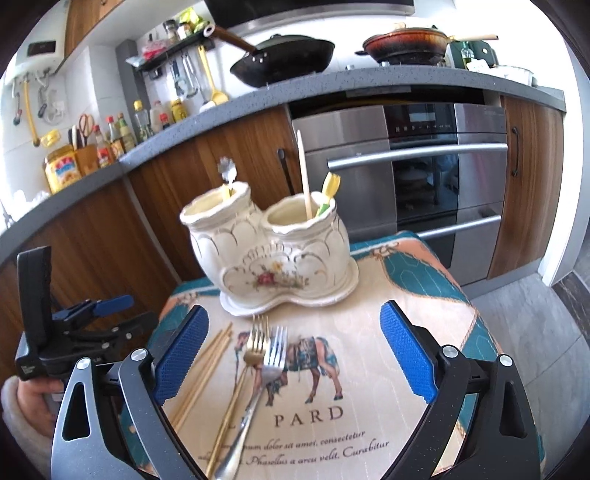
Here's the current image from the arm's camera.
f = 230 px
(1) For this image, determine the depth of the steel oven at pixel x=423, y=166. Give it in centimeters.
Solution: 45.2 centimeters
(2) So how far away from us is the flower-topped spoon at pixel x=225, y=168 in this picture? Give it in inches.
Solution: 9.9 inches
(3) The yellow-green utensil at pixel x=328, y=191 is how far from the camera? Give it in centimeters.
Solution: 23.1 centimeters
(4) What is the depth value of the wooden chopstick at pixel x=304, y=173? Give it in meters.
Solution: 0.262 meters
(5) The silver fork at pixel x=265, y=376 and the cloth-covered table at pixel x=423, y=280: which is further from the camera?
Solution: the cloth-covered table
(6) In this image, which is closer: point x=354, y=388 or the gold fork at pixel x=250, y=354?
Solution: point x=354, y=388
